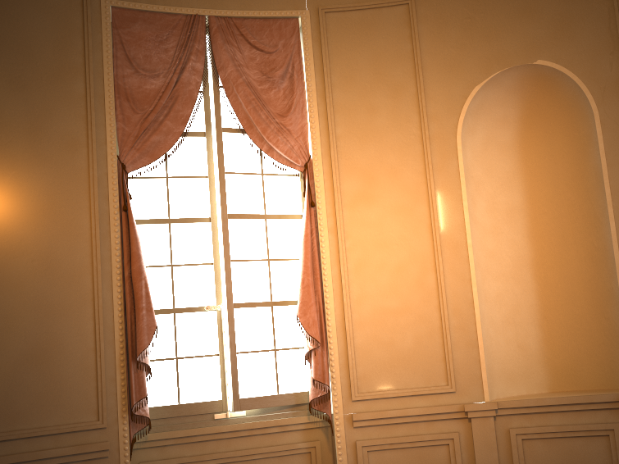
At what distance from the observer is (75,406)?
4427mm

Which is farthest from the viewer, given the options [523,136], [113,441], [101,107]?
[523,136]

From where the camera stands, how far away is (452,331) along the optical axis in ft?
15.9

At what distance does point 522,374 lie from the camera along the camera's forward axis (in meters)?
5.02

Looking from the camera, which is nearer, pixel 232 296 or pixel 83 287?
pixel 83 287

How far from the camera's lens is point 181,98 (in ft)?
16.5

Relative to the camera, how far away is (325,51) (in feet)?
17.3

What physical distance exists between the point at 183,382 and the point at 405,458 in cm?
157

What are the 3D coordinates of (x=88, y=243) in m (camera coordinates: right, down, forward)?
(-1.37, 0.07, 4.66)

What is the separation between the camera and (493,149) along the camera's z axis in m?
5.30

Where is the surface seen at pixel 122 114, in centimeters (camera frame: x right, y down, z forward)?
(-122, -77, 491)

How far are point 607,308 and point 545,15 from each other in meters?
2.04

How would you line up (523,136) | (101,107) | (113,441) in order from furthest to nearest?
(523,136) → (101,107) → (113,441)

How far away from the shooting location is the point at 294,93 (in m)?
5.20

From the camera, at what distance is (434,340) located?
4853 millimetres

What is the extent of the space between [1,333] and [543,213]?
3653 millimetres

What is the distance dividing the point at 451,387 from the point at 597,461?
1.02 m

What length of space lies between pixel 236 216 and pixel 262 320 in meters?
0.74

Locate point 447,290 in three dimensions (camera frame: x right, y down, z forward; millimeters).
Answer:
(938, 399, 4891)

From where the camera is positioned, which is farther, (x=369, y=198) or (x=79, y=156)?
(x=369, y=198)

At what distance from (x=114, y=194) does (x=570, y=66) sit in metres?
3.12

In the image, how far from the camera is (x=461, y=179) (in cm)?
498

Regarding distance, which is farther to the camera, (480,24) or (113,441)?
(480,24)
